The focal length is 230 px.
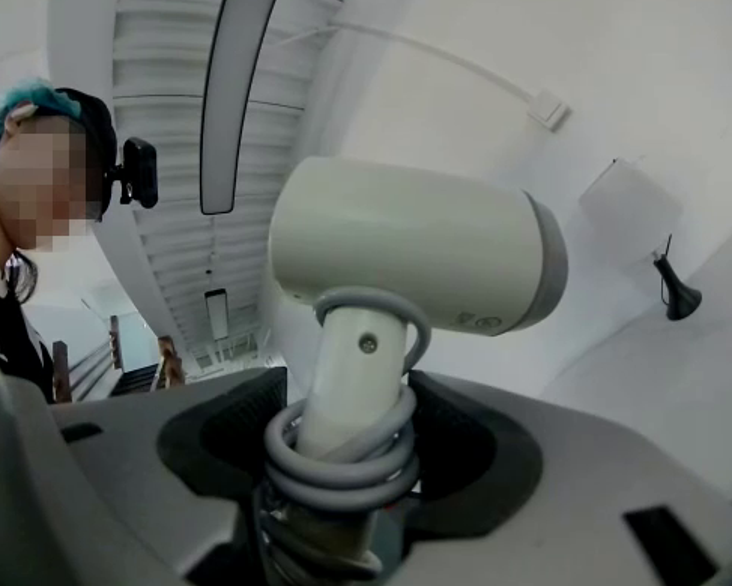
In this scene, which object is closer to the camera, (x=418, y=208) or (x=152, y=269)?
(x=418, y=208)

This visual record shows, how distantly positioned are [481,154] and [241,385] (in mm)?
842

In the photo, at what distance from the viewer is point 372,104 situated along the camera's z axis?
841 millimetres

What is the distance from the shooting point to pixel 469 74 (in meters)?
0.521

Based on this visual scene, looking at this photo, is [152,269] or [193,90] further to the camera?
[152,269]

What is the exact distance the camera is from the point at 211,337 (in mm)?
3479

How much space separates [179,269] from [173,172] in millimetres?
1122

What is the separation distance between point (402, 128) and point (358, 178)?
0.967 metres

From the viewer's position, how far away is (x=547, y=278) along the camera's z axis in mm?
74

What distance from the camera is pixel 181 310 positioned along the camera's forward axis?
237.8 cm

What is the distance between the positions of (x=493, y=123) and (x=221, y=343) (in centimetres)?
467.3

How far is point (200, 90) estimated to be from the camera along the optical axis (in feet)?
2.488

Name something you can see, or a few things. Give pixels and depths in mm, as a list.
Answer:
- dryer [414,250]: 72 mm

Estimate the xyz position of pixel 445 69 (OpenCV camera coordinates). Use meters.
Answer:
(0.304, -0.782, 0.564)

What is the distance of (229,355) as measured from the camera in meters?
4.389

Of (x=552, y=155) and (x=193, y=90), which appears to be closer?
(x=552, y=155)

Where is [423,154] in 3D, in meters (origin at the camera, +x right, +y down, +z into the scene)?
(0.229, -0.529, 0.767)

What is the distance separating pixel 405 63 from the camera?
65.1 cm
